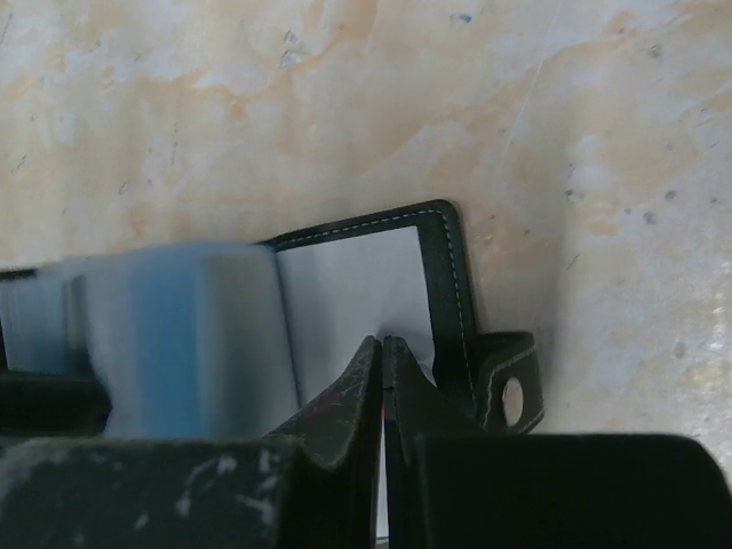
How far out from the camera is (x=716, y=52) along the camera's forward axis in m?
0.12

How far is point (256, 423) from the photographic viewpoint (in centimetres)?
14.9

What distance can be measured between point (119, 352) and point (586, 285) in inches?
5.02

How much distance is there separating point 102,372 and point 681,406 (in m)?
0.15

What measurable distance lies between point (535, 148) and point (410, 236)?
0.04 m

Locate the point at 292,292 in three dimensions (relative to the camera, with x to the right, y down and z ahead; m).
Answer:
(-0.024, 0.006, 0.167)

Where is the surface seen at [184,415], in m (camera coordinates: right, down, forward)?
(-0.048, 0.038, 0.135)

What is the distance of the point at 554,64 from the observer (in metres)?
0.13

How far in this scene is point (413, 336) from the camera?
148mm

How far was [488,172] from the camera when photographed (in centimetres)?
14.2

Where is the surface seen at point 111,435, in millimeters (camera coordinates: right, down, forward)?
(-68, 43, 135)

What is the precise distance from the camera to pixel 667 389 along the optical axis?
0.411ft

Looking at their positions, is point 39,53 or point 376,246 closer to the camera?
point 376,246

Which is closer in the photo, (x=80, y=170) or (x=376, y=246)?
(x=376, y=246)

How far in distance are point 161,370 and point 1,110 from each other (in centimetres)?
17.0

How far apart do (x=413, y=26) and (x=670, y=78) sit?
74 mm

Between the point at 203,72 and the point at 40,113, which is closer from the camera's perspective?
the point at 203,72

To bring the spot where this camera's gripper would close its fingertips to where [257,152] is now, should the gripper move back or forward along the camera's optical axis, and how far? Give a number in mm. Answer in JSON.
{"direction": "forward", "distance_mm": 25}

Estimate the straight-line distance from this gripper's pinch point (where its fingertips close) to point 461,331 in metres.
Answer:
0.02

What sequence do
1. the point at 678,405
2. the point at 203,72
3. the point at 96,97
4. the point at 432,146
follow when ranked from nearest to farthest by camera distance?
the point at 678,405 → the point at 432,146 → the point at 203,72 → the point at 96,97

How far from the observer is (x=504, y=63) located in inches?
5.44

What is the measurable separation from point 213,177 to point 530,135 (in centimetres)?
11.1

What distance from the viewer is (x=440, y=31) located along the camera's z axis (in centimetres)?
14.5

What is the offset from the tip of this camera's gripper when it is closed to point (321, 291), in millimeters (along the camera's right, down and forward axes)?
(-20, -16, 13)

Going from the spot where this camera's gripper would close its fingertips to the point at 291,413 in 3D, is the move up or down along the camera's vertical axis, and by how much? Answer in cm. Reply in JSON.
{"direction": "down", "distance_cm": 2.4}

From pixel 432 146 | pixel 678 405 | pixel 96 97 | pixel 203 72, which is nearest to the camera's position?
pixel 678 405

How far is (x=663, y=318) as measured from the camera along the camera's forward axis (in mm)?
125
